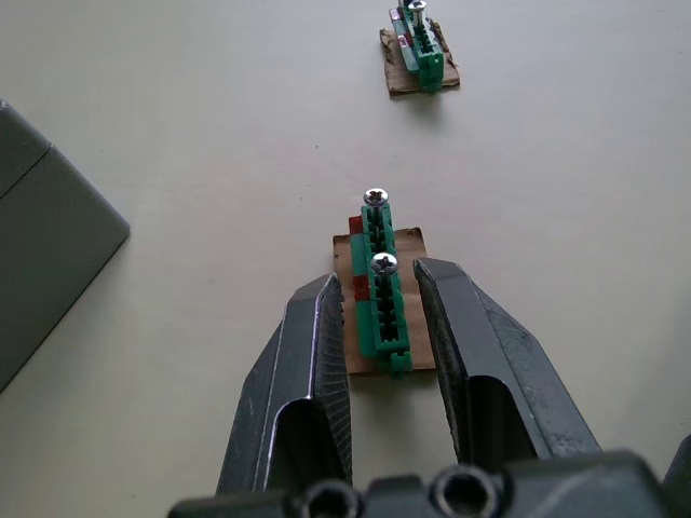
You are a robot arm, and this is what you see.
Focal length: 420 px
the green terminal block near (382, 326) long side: 4.7 centimeters
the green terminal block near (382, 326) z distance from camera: 10.1 centimeters
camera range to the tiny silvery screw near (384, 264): 10.5 centimeters
